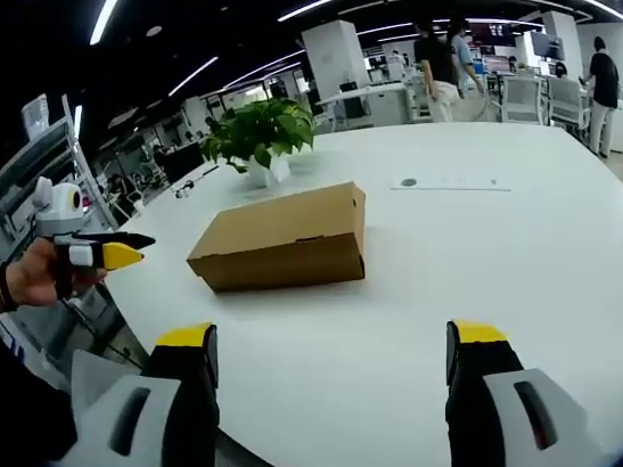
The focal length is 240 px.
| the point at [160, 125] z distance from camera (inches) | 193.5 |
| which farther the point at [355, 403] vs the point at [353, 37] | point at [353, 37] |
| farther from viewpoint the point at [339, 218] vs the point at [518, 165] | point at [518, 165] |
